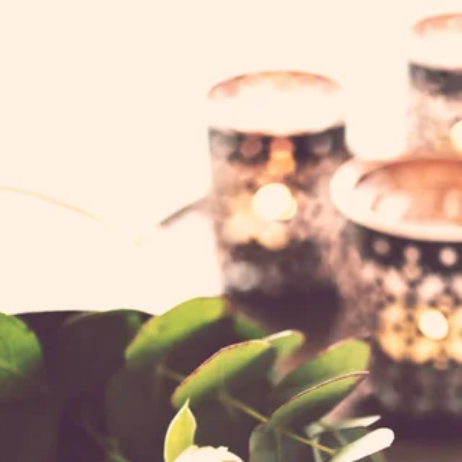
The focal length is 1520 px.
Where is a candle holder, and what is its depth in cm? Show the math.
Pixel: (433, 280)
Opposite edges: (422, 153), (445, 422)
Size in pixels = sqrt((445 - 422)^2 + (422 - 153)^2) = 270 px
True size: about 9.0 cm
Distance from the camera = focal length * true size / size in pixels = 1520 * 9.0 / 270 = 50.7 cm
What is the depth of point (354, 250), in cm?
50.6
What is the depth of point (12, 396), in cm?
41.4
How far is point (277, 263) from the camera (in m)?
0.572
